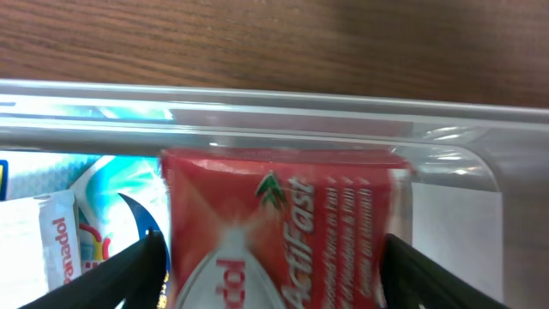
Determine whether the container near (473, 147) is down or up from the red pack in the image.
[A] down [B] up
[B]
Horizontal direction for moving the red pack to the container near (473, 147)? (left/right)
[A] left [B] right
[B]
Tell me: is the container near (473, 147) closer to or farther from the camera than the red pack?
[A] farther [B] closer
[A]
